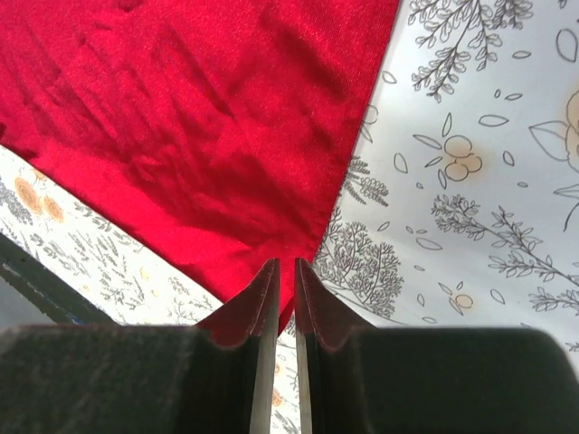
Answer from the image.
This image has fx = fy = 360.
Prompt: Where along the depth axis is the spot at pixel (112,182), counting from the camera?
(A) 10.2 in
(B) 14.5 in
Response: (A)

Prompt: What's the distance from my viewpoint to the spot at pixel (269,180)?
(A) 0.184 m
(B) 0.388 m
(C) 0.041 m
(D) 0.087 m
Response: (A)

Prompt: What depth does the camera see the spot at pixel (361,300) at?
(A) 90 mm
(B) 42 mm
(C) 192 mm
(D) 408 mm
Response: (C)

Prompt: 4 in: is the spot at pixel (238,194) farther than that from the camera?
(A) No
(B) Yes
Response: (B)

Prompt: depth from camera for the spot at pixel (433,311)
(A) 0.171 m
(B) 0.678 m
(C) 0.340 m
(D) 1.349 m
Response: (A)

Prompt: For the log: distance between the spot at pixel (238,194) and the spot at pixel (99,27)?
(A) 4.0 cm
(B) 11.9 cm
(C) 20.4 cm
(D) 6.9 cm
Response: (B)

